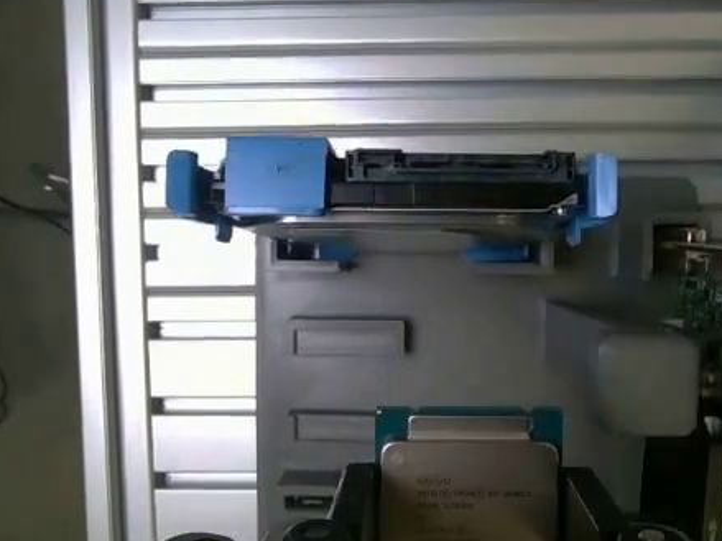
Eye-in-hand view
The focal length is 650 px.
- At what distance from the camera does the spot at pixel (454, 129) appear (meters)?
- The camera is 0.324 m from the spot at pixel (454, 129).
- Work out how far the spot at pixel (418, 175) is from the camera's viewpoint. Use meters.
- The depth is 0.171 m.
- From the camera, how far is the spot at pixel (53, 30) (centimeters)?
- Its depth is about 117.7 cm.
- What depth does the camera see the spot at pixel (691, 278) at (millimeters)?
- I'd say 268 mm.
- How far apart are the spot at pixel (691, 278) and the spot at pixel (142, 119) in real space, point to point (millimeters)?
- Around 274 mm.
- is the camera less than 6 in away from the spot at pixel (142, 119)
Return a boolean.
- false
